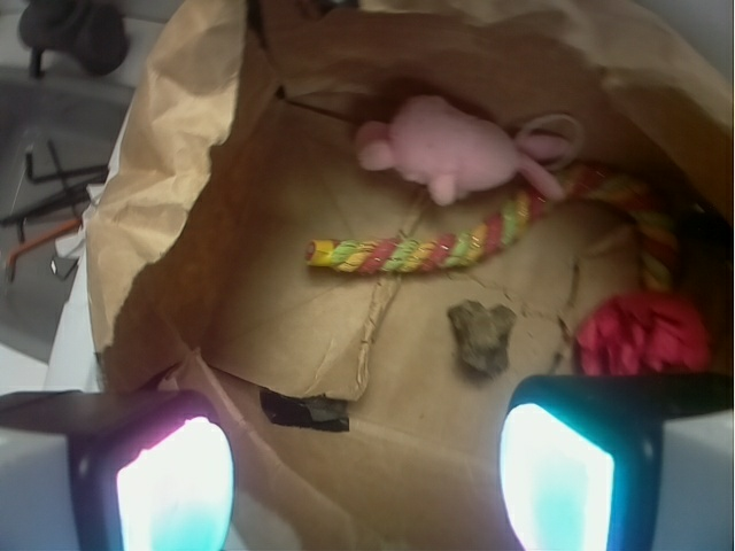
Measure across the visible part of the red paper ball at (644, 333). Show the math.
Physical size ≈ 5.9 cm
Edge pixels: (577, 333), (708, 333)
Apparent size = 708 - 577 = 131 px
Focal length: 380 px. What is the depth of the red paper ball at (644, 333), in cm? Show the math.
Distance = focal length × physical size / apparent size = 380 × 5.9 / 131 = 17.1 cm
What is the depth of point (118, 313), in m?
0.08
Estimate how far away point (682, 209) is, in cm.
19.1
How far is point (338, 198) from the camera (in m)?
0.22
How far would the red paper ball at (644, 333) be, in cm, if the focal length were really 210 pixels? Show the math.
Distance = focal length × physical size / apparent size = 210 × 5.9 / 131 = 9.5 cm
